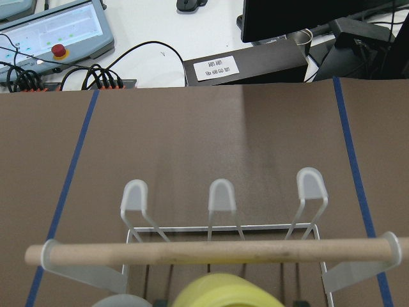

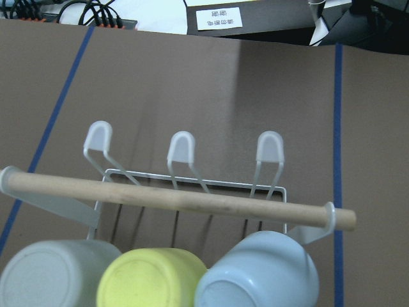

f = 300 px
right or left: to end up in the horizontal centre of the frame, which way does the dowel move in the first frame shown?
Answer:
Left
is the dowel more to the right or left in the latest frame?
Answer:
Left
